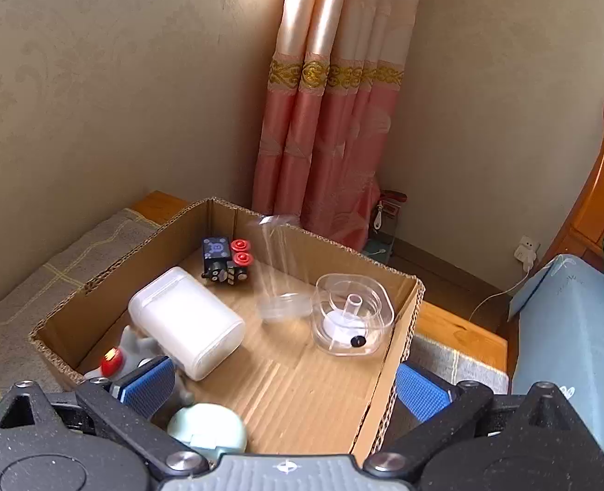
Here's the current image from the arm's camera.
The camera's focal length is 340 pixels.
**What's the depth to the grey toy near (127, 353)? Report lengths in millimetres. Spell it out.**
One hundred ninety-two millimetres.

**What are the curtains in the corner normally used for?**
They are normally used to cover a window, blocking light and giving privacy.

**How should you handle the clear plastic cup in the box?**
Grip it gently so that the thin plastic doesn't get crushed.

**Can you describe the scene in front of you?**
An open cardboard box holds several small items, including clear and white plastic containers, a grey toy and a dark toy with red parts. Behind it, pink and white curtains with a gold band hang in the corner of a room with plain light walls. Something covered in light blue fabric is off to the right, near a wall outlet with a white cord.

